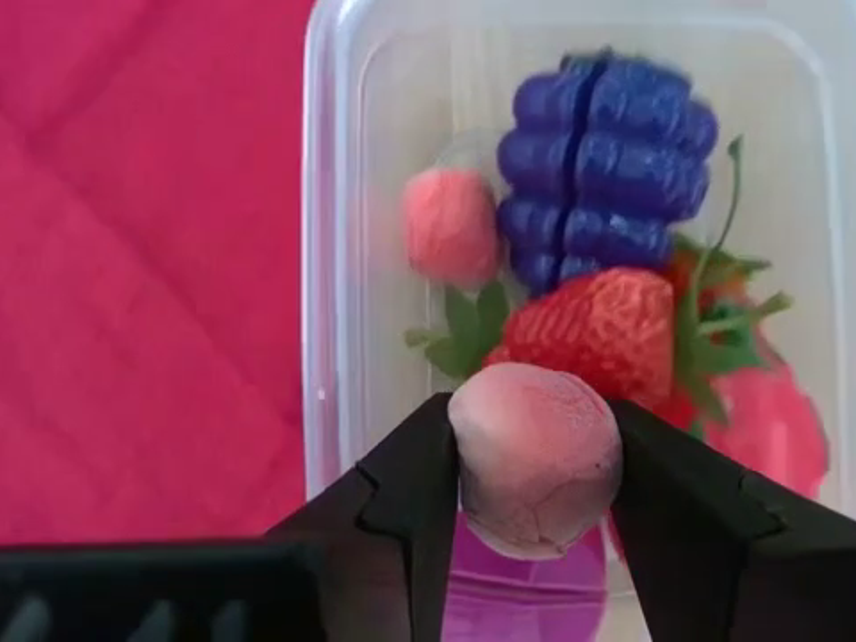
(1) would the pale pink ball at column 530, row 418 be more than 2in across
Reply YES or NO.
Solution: NO.
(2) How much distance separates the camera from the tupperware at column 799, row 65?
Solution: Maybe 16.7cm.
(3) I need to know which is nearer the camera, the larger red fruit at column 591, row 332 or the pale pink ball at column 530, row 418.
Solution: The nearer one is the pale pink ball.
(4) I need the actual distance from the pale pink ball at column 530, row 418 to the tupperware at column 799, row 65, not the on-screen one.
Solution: Close to 14.8cm.
